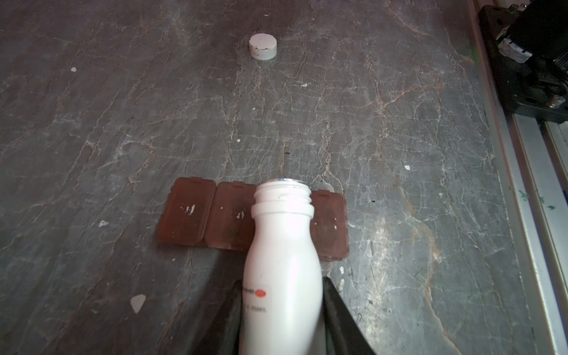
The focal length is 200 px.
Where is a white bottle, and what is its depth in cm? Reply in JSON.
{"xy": [282, 292], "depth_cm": 7.1}
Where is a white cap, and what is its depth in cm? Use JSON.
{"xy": [263, 42], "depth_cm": 22.8}
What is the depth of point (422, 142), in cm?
18.5
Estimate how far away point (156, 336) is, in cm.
11.4
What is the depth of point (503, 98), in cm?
21.2
